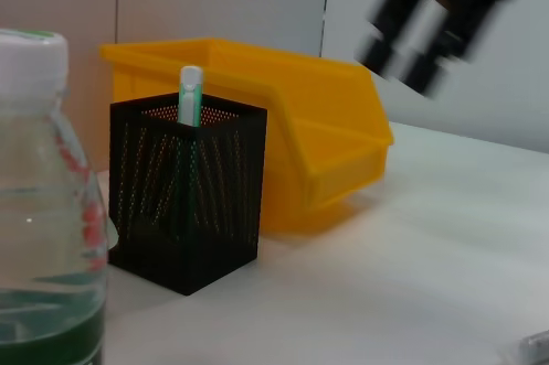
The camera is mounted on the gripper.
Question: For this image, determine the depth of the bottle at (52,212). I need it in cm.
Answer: From the lens, the bottle at (52,212) is about 22.3 centimeters away.

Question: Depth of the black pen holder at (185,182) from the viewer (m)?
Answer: In this image, the depth of the black pen holder at (185,182) is roughly 0.403 meters.

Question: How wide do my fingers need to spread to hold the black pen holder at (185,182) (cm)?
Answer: Measured across, the black pen holder at (185,182) comes to 9.7 centimeters.

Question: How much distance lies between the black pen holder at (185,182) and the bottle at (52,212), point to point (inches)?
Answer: The distance from the black pen holder at (185,182) to the bottle at (52,212) is 7.1 inches.

